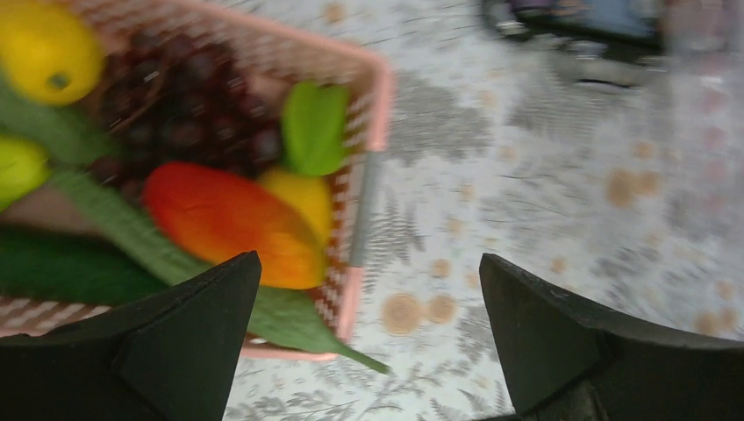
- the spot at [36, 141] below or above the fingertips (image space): above
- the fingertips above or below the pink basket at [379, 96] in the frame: below
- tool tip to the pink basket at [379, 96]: 14.4cm
